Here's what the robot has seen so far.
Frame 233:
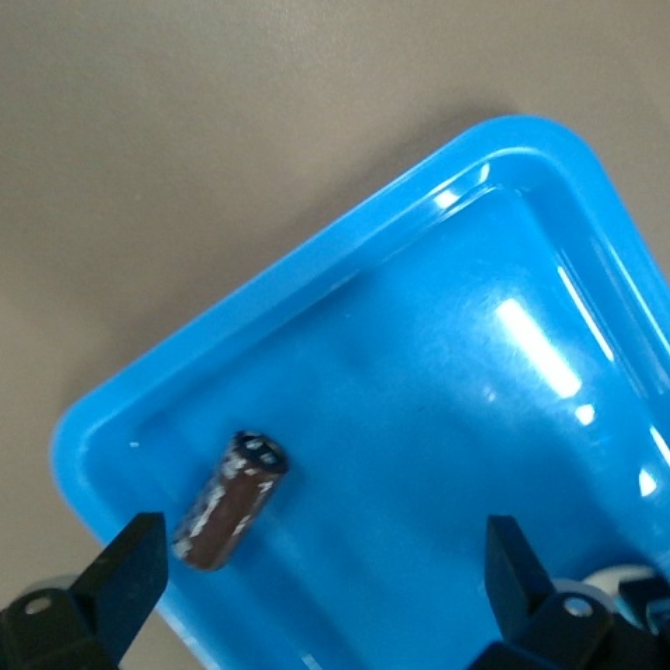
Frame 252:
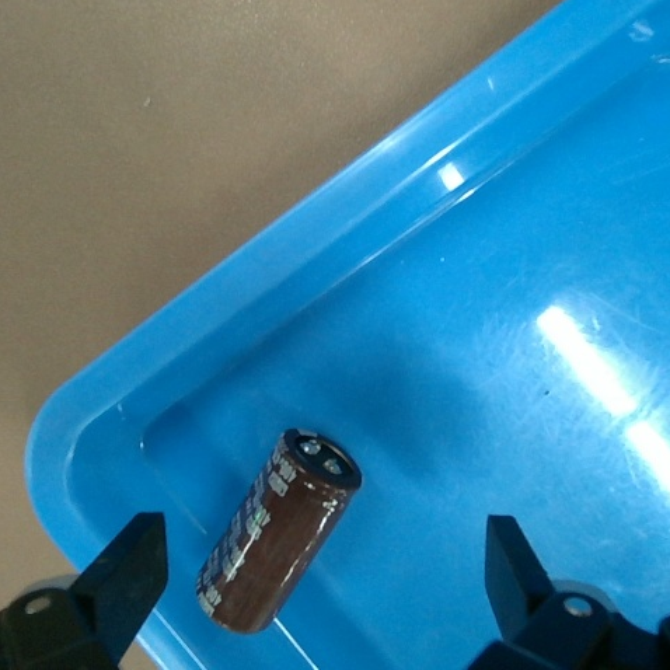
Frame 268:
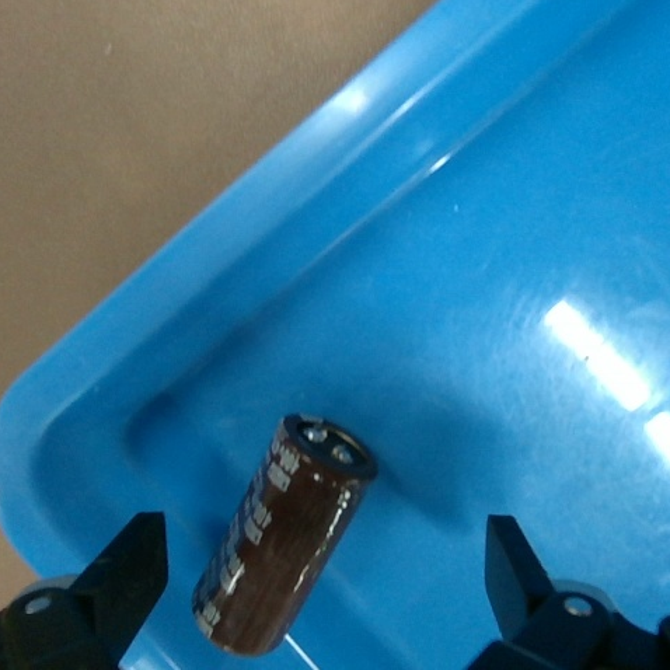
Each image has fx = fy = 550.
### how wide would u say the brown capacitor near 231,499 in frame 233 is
Roughly 2.6 centimeters

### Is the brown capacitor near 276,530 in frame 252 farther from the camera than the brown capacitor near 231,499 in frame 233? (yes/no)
No

